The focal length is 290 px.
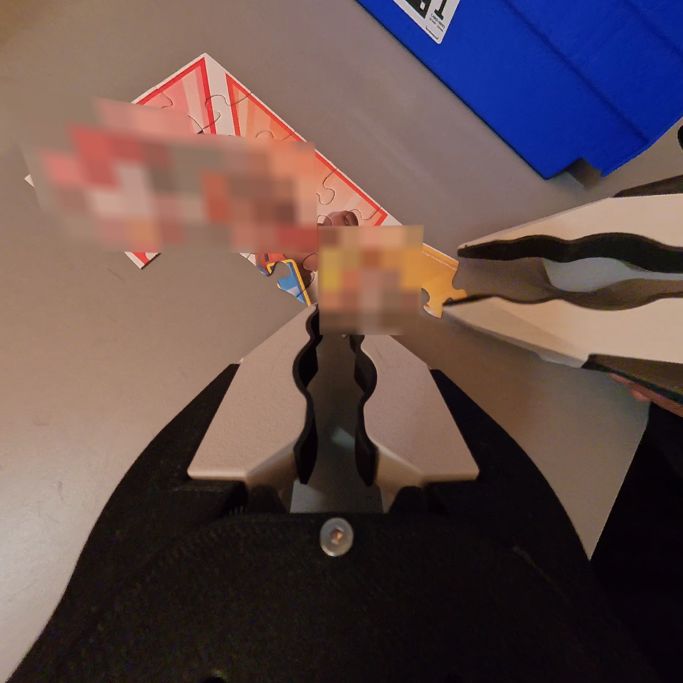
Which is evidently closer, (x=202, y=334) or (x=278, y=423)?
(x=278, y=423)

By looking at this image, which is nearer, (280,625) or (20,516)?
(280,625)

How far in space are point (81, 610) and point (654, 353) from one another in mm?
166

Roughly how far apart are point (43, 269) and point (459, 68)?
0.259m

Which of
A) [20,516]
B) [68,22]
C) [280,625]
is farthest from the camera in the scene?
[68,22]

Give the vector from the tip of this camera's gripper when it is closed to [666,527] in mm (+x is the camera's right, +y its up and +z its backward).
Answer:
(191, -124, -16)

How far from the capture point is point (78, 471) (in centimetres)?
12.3

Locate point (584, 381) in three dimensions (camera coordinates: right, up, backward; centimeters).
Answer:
(15.3, -2.5, -18.1)

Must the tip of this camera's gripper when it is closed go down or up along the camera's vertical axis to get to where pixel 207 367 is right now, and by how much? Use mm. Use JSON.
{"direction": "down", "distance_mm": 27}

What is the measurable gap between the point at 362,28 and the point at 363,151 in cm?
9.2

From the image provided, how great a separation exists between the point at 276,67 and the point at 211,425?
21.1 centimetres

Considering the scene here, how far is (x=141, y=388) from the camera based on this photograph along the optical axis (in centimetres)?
13.2

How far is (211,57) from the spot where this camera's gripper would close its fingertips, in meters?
0.167

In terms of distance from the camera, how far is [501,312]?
0.131 m

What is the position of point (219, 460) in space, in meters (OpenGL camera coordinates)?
(-0.028, -0.028, -0.067)

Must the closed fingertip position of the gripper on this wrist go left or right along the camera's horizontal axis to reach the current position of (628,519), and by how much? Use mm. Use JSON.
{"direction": "right", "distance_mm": 172}

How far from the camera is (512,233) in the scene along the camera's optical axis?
0.138 metres

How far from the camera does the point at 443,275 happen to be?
173 mm

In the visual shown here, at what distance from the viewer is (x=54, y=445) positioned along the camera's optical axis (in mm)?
122

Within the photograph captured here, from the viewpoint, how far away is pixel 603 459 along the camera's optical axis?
0.572 feet

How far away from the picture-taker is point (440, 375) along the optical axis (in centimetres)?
9.3

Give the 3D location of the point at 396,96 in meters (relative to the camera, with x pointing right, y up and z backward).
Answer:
(0.036, 0.160, -0.187)

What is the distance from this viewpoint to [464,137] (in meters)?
0.193

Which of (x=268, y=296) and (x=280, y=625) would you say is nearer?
(x=280, y=625)

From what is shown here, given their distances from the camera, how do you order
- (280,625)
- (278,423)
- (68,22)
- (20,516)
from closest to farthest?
1. (280,625)
2. (278,423)
3. (20,516)
4. (68,22)

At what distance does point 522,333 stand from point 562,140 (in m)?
0.140

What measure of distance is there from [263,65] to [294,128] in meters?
0.044
